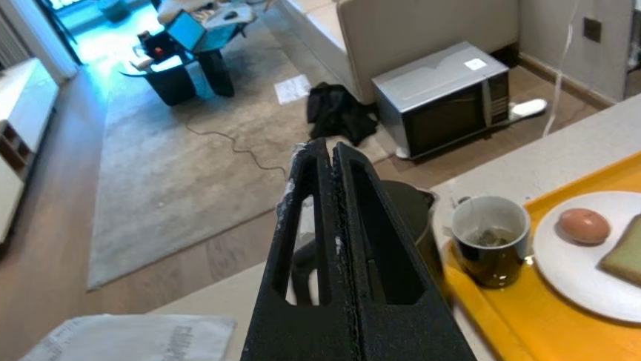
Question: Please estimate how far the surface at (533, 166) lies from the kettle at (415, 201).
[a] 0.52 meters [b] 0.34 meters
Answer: [b]

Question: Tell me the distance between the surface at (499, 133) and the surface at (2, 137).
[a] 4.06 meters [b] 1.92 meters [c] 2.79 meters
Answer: [c]

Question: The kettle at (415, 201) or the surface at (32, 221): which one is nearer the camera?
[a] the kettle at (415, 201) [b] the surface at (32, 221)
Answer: [a]

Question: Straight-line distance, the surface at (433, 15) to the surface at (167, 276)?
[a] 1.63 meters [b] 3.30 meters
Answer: [a]

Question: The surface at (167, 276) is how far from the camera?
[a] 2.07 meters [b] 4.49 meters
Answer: [a]

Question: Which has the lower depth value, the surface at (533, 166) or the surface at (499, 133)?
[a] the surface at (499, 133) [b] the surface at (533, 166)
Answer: [b]

